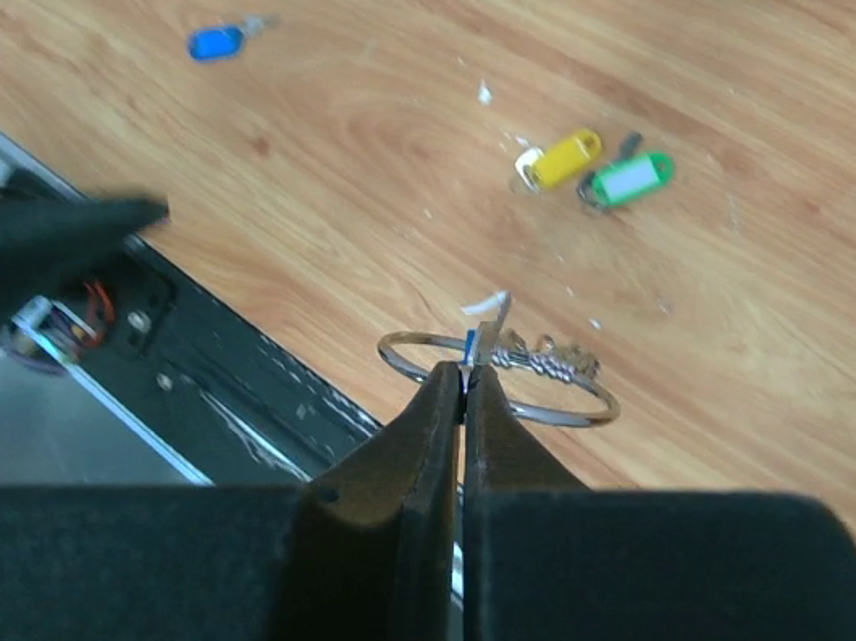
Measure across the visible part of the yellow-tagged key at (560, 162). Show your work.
Real span ≈ 5.1 cm
Opposite edges: (531, 182), (600, 138)
Apparent span = √((600 - 531)² + (182 - 138)²) = 82 px
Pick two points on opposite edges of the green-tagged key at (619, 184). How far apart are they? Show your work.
Real span ≈ 5.1 cm
Opposite edges: (591, 195), (672, 164)
Apparent span = √((672 - 591)² + (195 - 164)²) = 87 px
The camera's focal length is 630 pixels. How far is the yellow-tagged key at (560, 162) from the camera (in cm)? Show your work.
Distance = focal length · real span / apparent span = 630 · 5.1 / 82 = 39.2 cm
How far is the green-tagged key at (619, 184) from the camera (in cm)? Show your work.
Distance = focal length · real span / apparent span = 630 · 5.1 / 87 = 36.9 cm
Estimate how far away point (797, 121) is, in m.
0.359
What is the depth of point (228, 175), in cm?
47.2
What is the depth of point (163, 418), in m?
0.483
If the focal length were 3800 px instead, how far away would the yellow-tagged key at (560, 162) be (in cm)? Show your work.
Distance = focal length · real span / apparent span = 3800 · 5.1 / 82 = 236.3 cm
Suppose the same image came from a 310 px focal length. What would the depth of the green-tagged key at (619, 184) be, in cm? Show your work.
Distance = focal length · real span / apparent span = 310 · 5.1 / 87 = 18.2 cm
